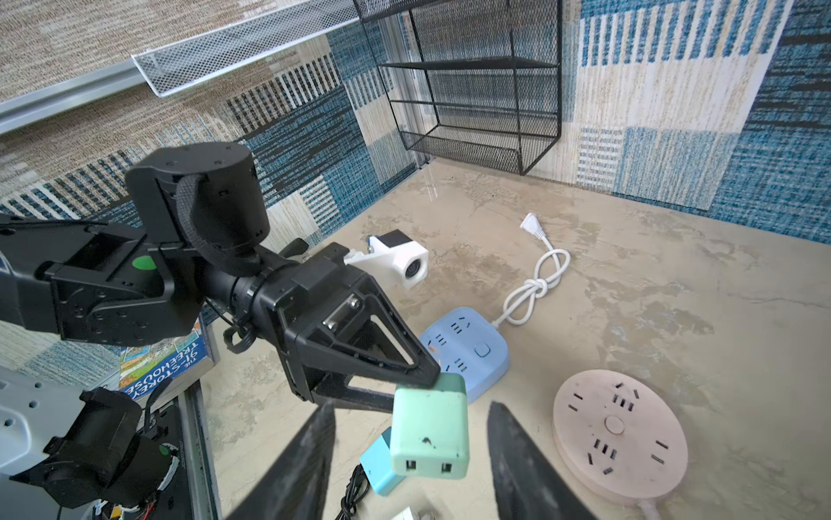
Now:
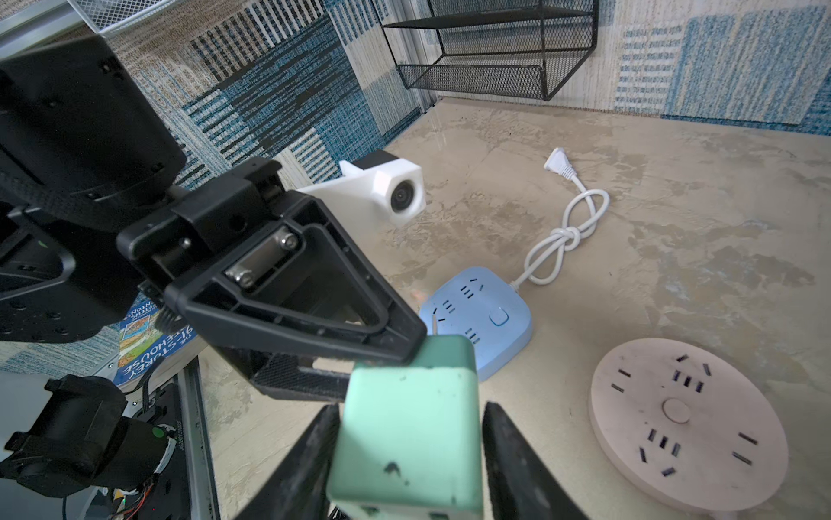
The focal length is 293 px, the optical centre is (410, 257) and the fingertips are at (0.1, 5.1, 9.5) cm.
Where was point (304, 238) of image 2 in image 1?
[364, 302]
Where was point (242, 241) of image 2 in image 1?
[327, 301]
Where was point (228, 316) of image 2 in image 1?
[329, 350]
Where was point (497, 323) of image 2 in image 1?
[481, 355]
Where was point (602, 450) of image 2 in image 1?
[560, 457]
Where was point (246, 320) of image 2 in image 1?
[340, 354]
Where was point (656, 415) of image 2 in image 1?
[600, 428]
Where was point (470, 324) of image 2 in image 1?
[459, 355]
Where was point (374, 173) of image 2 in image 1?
[395, 252]
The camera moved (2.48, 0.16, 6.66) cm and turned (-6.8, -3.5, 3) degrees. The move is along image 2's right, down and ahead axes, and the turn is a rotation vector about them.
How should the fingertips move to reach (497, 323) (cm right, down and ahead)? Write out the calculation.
Same point in image 1: (481, 355)
Lens distortion: small
Corrected for the turn = (481, 355) rotated by (6.8, 3.5, -3) degrees = (502, 315)
Parallax in y = 315 - 323 = -8 px, too small to triangulate
Estimated depth ≈ 28.1 cm
Right of the camera ≈ 8.4 cm
Down from the camera ≈ 5.9 cm
Offset = (right, down, depth) - fingertips = (8.4, 5.9, 28.1) - (0.1, 5.1, 9.5) = (8.3, 0.8, 18.6) cm
Between the fingers? no
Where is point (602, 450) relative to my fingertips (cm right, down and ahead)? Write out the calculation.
Same point in image 1: (560, 457)
Lens distortion: small, but non-square pixels can throw off triangulation
Estimated depth ≈ 22.4 cm
Right of the camera ≈ 14.8 cm
Down from the camera ≈ 13.8 cm
Offset = (right, down, depth) - fingertips = (14.8, 13.8, 22.4) - (0.1, 5.1, 9.5) = (14.7, 8.7, 12.9) cm
Between the fingers? no
